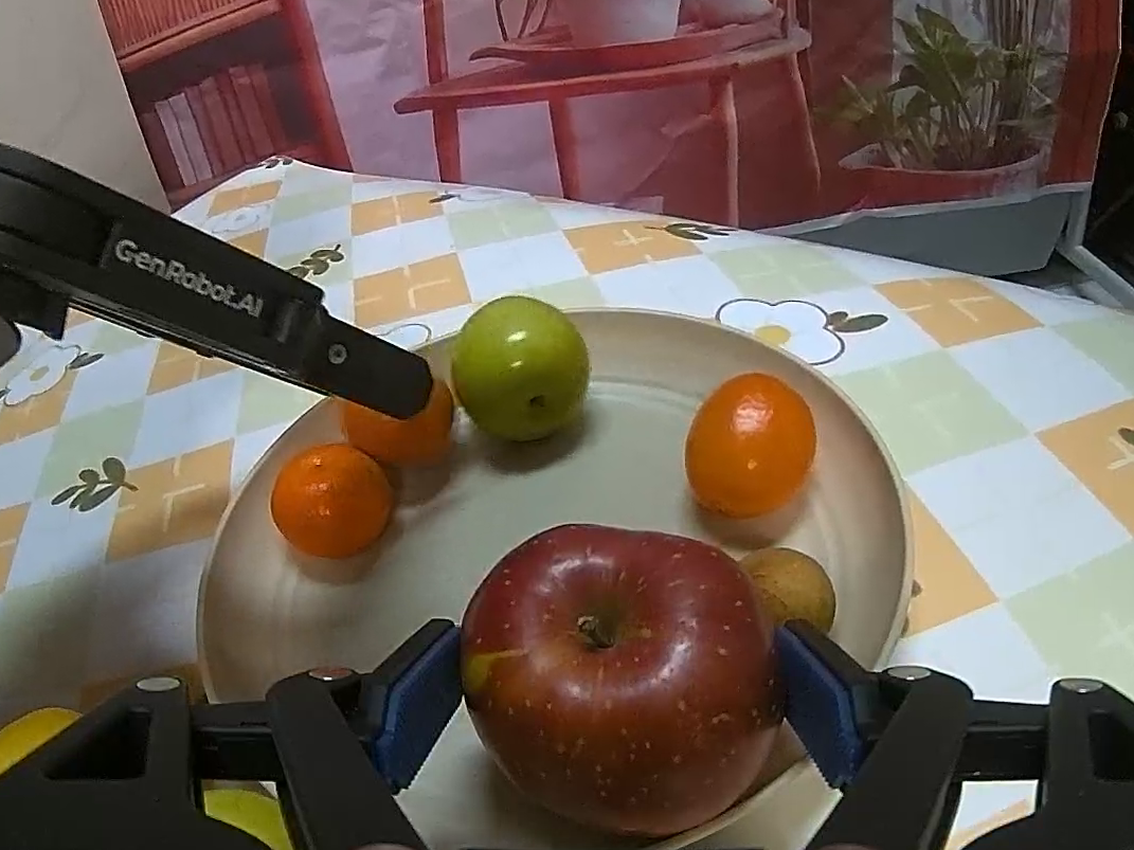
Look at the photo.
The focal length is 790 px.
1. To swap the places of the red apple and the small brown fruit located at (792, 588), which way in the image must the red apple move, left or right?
right
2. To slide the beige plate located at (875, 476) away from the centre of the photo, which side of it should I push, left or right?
left
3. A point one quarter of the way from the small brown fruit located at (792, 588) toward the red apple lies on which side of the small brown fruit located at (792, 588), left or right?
left
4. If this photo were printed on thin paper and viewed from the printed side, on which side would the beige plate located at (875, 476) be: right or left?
right
